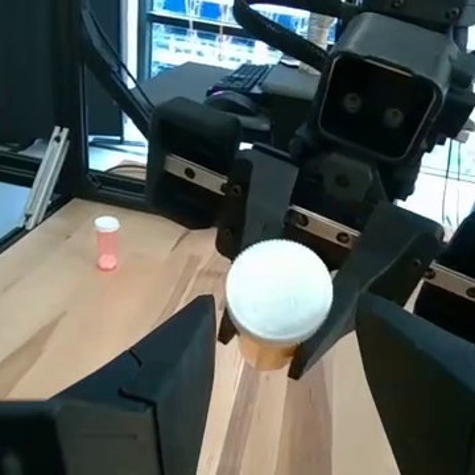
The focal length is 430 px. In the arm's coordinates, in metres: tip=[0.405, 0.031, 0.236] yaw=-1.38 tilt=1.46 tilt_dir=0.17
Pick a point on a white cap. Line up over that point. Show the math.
White cap: pixel (276, 297)
Where the gripper would land: (294, 310)
Error right in the image ≈ -0.006 m
Error up in the image ≈ -0.004 m
Image right, in the arm's axes = (cos(yaw), sin(yaw)) = (cos(-1.38), sin(-1.38)) = (0.190, -0.982)
Image up, in the arm's axes = (-sin(yaw), cos(yaw)) = (0.982, 0.190)
Move = error right · image right + error up · image up = -0.006 · (0.190, -0.982) + (-0.004) · (0.982, 0.190) = (-0.005, 0.005) m
Target = tip + move = (0.405, 0.031) + (-0.005, 0.005) = (0.400, 0.036) m
Distance to move = √((-0.005)² + 0.005²) = 0.007 m
Lined up before moving (within 0.02 m)? 0.007 < 0.02, so yes
